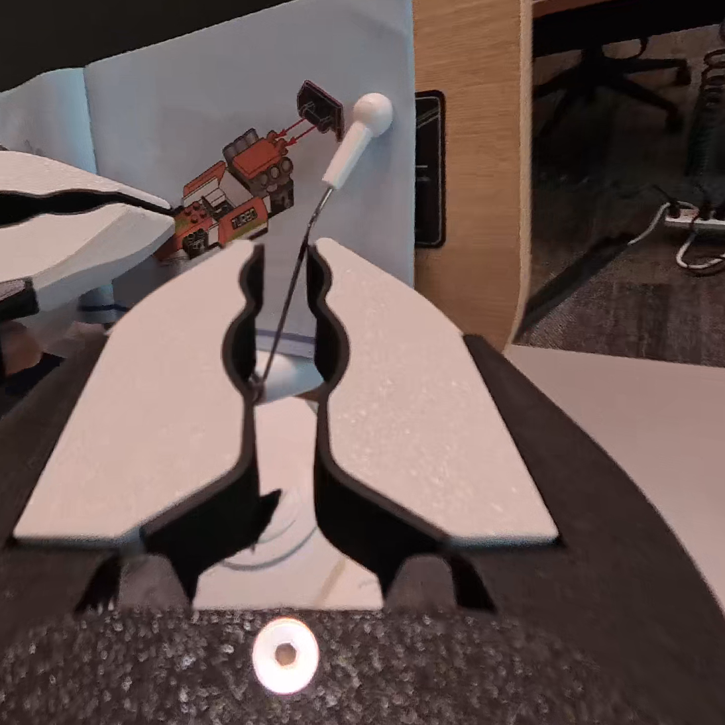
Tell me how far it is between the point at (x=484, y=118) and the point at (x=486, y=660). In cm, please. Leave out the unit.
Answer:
11.1
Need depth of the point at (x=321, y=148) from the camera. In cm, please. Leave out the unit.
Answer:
14.3
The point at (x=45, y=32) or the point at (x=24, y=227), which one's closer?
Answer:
point at (x=24, y=227)
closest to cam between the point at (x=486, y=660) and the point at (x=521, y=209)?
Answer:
point at (x=486, y=660)
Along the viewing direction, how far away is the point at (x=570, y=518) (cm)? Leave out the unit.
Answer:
7.4
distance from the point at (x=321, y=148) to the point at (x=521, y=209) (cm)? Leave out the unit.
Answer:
5.6
